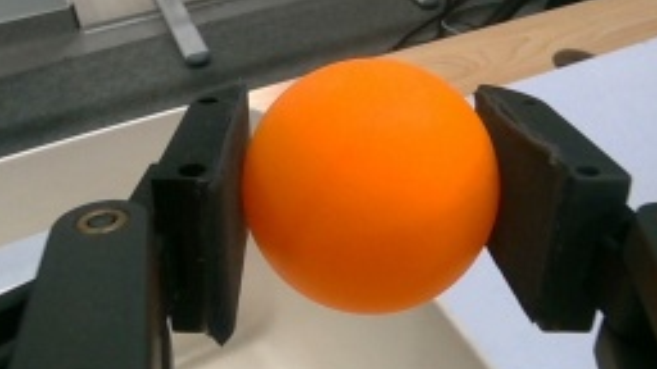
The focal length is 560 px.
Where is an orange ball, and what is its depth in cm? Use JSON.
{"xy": [368, 172], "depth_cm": 8.5}
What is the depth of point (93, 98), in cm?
149.4
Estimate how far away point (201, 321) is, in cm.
8.5
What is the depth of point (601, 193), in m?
0.076
